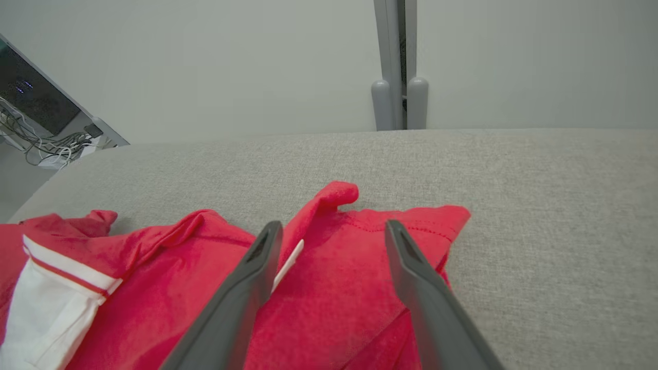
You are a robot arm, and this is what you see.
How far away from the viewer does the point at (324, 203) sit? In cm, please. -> 17.0 cm
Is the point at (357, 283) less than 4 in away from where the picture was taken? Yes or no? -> no
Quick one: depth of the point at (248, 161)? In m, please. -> 0.274 m
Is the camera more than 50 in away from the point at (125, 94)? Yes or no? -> no
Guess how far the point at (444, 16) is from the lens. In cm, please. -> 38.5 cm
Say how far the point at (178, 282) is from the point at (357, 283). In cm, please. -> 13.0 cm
